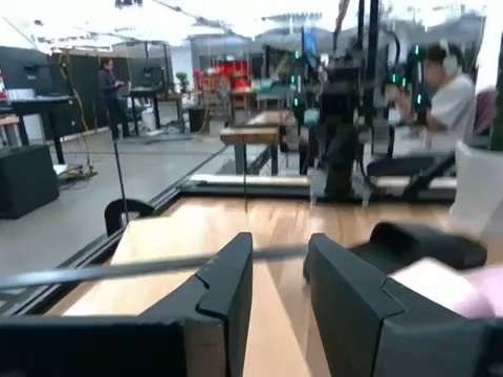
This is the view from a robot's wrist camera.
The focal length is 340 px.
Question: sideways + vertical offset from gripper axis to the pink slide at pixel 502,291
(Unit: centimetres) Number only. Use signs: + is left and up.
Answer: -26.0, -17.3

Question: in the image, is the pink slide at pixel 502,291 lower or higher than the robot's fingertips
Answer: lower

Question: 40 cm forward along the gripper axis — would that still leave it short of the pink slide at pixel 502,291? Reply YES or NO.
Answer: NO

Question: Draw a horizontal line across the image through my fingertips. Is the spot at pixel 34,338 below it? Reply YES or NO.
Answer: YES

